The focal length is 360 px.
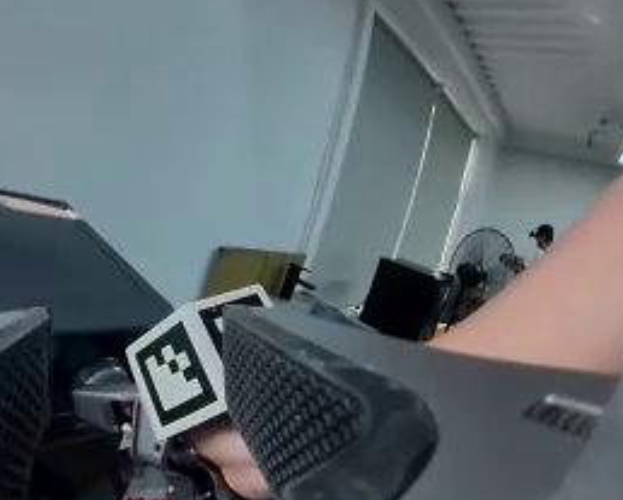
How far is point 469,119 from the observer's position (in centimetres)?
444.6

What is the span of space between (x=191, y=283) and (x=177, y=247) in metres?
0.203

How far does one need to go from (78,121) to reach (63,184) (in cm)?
20.0

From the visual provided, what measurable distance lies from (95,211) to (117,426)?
946 millimetres

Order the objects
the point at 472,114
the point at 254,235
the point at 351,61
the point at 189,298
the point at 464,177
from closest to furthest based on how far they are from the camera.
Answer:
the point at 189,298 < the point at 254,235 < the point at 351,61 < the point at 472,114 < the point at 464,177

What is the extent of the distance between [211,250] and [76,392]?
1237mm

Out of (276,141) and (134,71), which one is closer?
(134,71)

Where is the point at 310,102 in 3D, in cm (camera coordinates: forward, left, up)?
(168.8, -2.6, 67.6)

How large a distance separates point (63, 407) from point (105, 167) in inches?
34.57

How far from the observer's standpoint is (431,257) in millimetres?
4805

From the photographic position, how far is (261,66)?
4.445 ft

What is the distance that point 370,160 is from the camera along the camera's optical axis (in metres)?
2.722

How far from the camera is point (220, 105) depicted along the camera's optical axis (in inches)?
49.41

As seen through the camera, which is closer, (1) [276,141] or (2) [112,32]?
(2) [112,32]

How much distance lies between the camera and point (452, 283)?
8.569 ft

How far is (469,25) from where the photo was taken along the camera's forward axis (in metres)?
2.839

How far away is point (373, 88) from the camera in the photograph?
2.479 metres

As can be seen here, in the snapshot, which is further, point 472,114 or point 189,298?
point 472,114

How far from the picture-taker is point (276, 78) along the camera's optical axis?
4.756 feet

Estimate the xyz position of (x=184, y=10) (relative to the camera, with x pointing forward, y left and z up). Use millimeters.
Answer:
(984, 362, 782)

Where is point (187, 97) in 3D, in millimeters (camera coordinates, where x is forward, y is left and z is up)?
(1119, 395, 511)

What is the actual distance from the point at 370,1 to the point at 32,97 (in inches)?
74.24

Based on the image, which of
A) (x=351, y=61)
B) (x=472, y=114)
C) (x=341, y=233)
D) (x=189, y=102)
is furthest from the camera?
(x=472, y=114)
